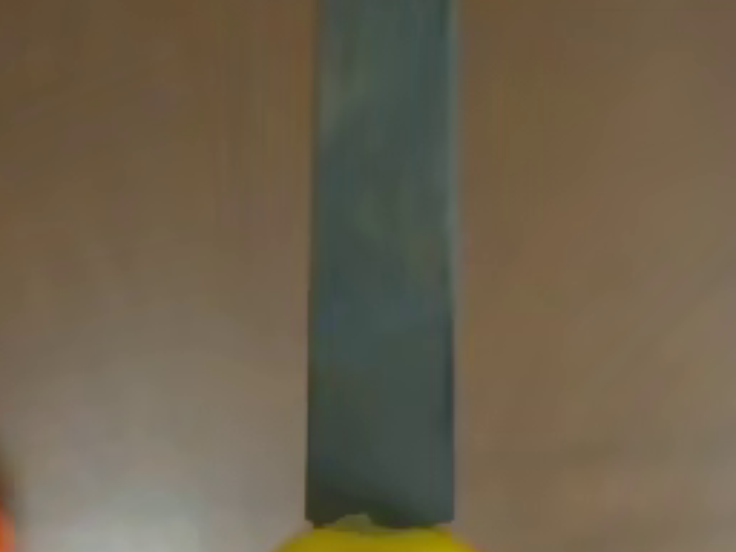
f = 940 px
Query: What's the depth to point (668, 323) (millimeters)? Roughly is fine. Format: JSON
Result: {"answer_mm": 212}
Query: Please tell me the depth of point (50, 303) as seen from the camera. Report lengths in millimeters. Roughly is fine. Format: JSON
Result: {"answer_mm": 232}
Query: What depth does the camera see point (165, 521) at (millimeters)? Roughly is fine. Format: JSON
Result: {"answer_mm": 247}
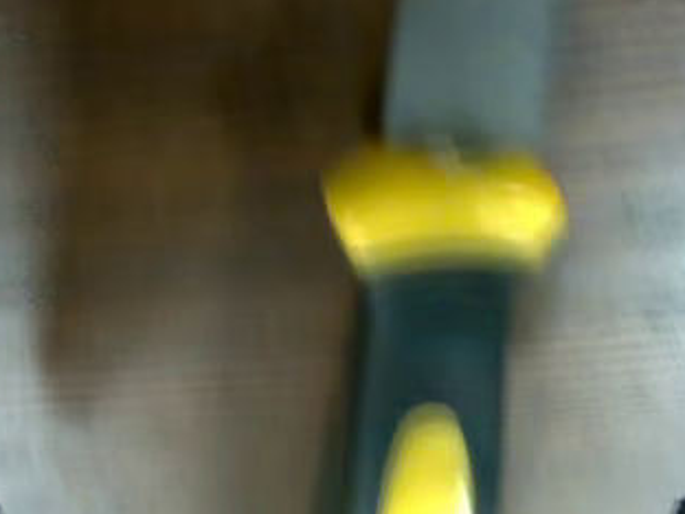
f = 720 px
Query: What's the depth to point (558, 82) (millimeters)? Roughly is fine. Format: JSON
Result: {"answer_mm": 84}
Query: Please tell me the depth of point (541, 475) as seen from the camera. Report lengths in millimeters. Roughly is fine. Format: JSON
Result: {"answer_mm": 118}
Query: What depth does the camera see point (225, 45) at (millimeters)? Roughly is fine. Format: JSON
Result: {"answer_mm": 79}
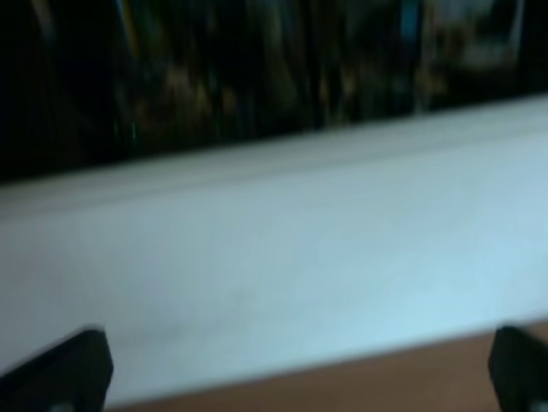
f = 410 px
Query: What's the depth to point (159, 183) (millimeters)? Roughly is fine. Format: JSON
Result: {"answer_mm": 543}
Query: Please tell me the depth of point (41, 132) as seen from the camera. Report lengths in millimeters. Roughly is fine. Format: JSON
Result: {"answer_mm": 549}
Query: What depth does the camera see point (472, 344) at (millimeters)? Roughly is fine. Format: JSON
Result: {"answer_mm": 672}
